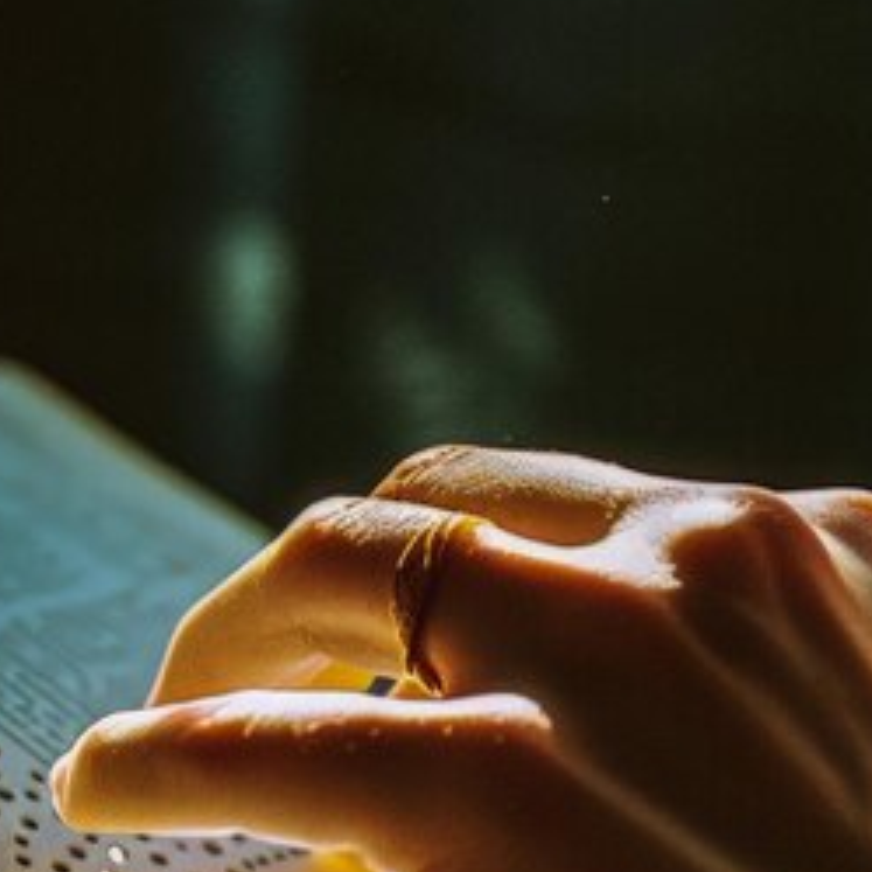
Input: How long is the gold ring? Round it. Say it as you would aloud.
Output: two centimetres
